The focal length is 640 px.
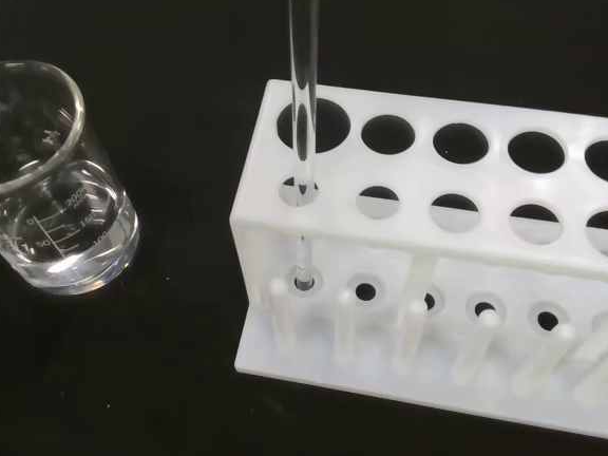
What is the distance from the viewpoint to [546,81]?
38.4 centimetres

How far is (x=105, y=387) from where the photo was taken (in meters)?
0.298

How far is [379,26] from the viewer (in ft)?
1.346

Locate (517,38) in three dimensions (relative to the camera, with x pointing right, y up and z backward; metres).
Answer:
(0.132, 0.117, -0.402)

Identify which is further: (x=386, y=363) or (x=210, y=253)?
(x=210, y=253)

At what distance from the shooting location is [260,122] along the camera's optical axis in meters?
0.263

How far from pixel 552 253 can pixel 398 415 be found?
0.107 metres

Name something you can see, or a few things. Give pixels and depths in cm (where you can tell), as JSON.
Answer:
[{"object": "rod", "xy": [302, 93], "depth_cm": 20.5}, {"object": "beaker", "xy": [49, 177]}, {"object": "rack", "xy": [455, 296], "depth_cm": 31.1}]

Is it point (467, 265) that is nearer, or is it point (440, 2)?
point (467, 265)

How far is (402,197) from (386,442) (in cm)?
11.3

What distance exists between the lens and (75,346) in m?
0.308

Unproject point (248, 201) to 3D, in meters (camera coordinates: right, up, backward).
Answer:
(-0.021, 0.010, -0.241)

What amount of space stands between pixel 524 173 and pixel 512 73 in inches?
6.56

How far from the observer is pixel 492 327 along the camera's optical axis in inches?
9.36

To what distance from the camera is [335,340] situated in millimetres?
283

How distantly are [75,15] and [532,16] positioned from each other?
292 millimetres

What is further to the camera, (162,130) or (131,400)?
(162,130)

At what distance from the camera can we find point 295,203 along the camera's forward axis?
0.806ft
